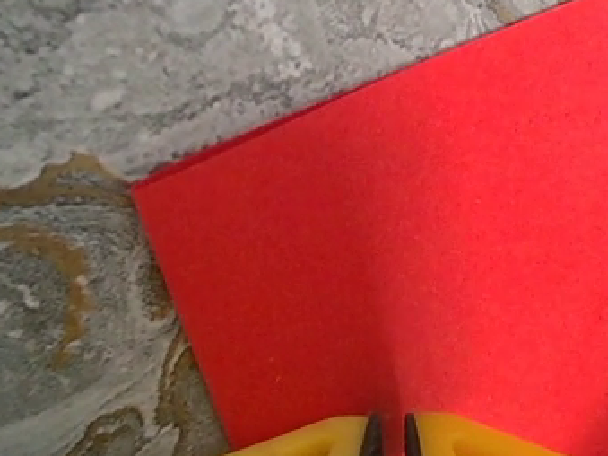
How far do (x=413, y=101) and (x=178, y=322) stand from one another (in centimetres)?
3.6

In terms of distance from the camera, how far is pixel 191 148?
7.2 centimetres

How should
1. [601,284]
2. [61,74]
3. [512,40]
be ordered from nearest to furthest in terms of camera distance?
[61,74]
[512,40]
[601,284]

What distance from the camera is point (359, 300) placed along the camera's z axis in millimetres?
86

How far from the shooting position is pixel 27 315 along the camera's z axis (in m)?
0.070

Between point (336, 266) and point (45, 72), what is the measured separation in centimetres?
3.7

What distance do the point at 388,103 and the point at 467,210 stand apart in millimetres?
20

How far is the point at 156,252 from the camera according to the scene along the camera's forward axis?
0.073 meters

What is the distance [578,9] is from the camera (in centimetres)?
8.8

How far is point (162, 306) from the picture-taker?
7.6 centimetres

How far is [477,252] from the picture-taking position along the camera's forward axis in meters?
0.093

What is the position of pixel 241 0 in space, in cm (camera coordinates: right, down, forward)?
(-0.6, -2.2, 6.9)

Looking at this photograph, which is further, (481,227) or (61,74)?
(481,227)

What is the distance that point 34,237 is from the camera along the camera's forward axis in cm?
6.8

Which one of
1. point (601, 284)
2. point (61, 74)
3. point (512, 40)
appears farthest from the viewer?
point (601, 284)

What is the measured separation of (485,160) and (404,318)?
2.3 cm

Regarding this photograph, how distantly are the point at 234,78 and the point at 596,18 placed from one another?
52mm

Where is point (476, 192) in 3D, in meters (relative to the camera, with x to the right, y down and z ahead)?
(0.022, -0.005, 0.089)

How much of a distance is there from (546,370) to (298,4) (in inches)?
2.70

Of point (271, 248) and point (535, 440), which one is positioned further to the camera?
point (535, 440)

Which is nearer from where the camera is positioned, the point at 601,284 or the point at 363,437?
the point at 363,437

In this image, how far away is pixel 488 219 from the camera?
92 millimetres

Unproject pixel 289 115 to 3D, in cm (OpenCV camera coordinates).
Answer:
(-0.1, -1.2, 7.5)
